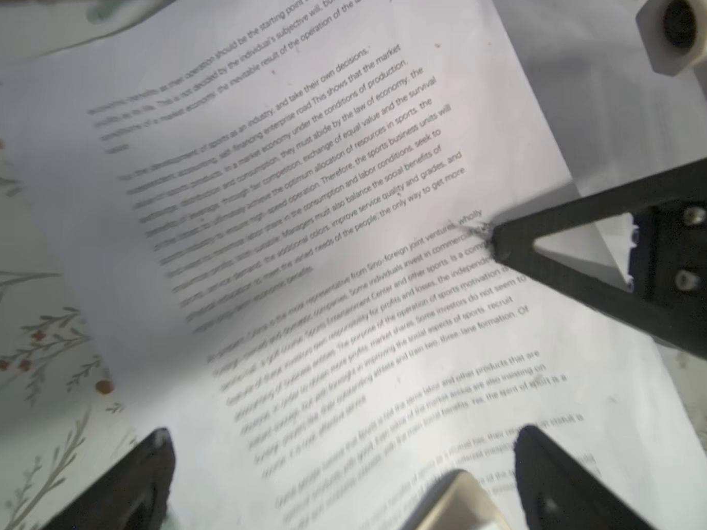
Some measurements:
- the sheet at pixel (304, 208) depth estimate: 0.166 m
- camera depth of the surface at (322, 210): 0.167 m
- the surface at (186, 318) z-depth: 0.146 m
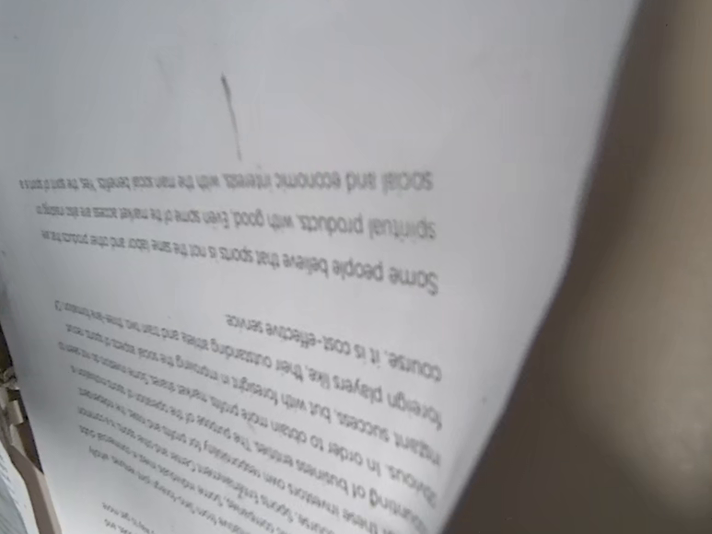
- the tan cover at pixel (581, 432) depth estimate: 0.072 m
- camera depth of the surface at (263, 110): 0.096 m
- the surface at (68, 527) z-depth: 0.237 m
